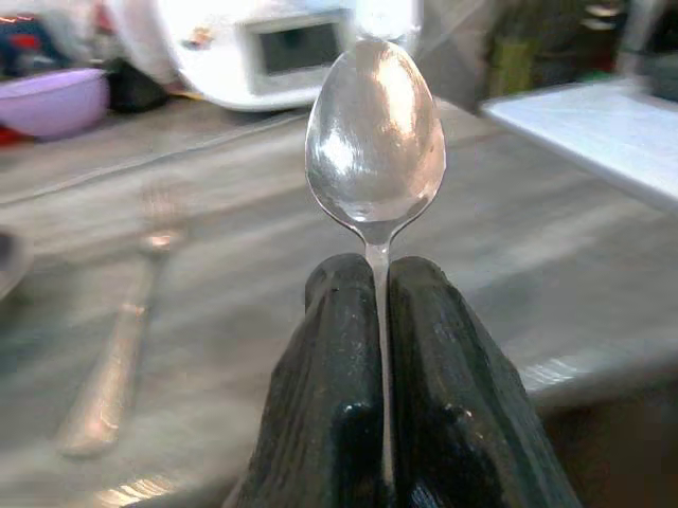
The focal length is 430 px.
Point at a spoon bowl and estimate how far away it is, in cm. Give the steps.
Location: (374, 131)
Edges: (306, 140), (443, 140)
Span in pixels = 443 - 306 = 137 px
Physical span: about 4.1 cm
Depth = focal length * physical span / span in pixels = 430 * 4.1 / 137 = 12.9 cm
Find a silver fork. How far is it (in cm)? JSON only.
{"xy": [122, 340], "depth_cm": 20.9}
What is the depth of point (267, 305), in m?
0.218
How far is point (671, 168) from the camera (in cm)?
29.2
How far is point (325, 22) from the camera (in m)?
0.469
